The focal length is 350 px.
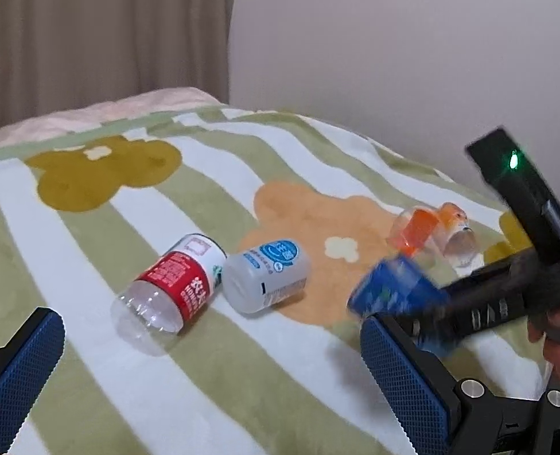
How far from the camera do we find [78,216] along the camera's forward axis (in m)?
0.410

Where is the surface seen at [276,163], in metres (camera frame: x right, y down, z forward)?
(-0.005, -0.103, 0.568)

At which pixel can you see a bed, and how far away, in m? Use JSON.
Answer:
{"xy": [156, 436], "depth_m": 0.229}

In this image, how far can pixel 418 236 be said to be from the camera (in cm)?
46.1

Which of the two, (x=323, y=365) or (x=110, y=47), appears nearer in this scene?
(x=323, y=365)

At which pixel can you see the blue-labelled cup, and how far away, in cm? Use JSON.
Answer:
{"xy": [397, 294], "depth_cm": 24.9}

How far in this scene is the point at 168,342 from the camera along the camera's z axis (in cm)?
30.9

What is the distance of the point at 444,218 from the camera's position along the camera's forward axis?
19.18 inches

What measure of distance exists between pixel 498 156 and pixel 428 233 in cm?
29.3

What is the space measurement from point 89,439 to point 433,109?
0.876 m

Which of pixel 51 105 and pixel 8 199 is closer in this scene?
pixel 8 199

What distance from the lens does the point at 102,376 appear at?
26.1cm

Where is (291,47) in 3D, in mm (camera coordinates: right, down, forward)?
(52, -518, 931)

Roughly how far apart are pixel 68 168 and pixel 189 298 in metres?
0.332

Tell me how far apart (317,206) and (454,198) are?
28.2 cm

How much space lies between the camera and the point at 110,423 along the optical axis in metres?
0.227

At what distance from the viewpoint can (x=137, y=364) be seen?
0.923 feet

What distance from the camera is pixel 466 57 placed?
65.3 centimetres

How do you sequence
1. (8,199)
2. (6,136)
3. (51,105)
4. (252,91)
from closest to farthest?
(8,199) < (6,136) < (51,105) < (252,91)
